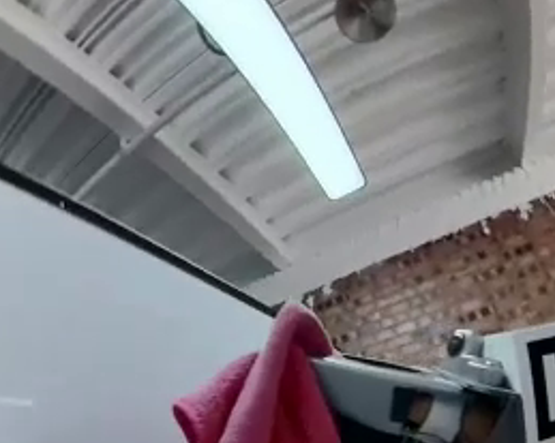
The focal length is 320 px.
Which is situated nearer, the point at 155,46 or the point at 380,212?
the point at 155,46

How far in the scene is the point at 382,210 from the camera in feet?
7.470

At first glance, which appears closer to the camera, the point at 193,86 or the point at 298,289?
the point at 193,86

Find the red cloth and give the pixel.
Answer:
(262, 411)

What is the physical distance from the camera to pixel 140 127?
51.82 inches

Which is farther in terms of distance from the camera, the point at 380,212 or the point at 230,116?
the point at 380,212

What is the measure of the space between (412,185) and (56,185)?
210.5cm

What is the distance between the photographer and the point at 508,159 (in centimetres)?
201.7

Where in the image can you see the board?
(67,390)

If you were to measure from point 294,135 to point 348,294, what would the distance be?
1214 mm

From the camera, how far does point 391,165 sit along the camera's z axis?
200.6cm

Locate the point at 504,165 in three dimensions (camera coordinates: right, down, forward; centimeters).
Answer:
(149.3, -45.5, 206.3)

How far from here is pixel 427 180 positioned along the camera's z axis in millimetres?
2137

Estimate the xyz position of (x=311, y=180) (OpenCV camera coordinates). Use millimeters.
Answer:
(198, -239, 1978)

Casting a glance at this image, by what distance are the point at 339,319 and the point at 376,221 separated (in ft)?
2.531

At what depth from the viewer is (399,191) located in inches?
85.56

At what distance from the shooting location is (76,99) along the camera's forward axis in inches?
45.19

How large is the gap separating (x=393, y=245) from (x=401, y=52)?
1.153 m

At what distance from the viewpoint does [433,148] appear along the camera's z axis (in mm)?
1949
